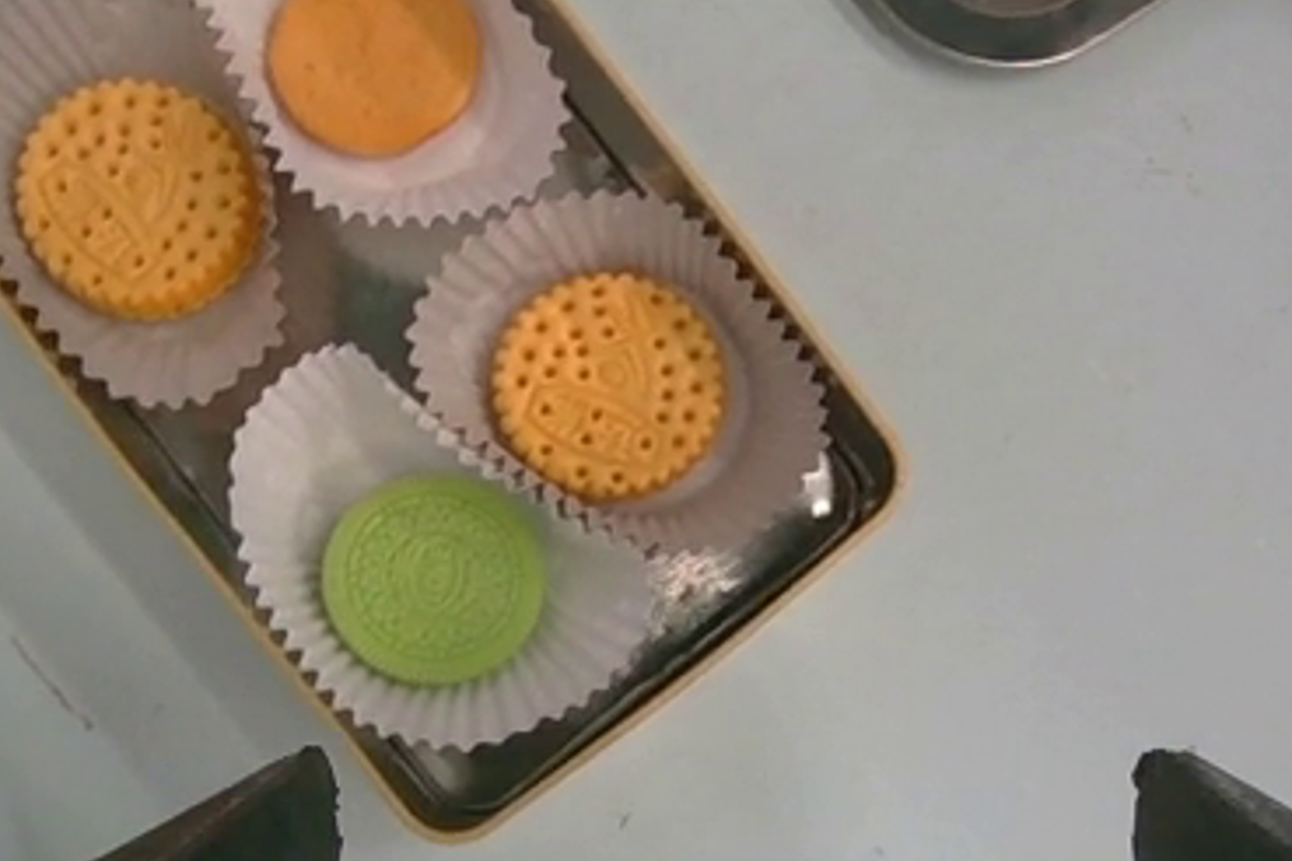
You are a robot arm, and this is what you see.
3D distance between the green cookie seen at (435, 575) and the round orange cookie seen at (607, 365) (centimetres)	6
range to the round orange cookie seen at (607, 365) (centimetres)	28
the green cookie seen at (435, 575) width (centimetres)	4
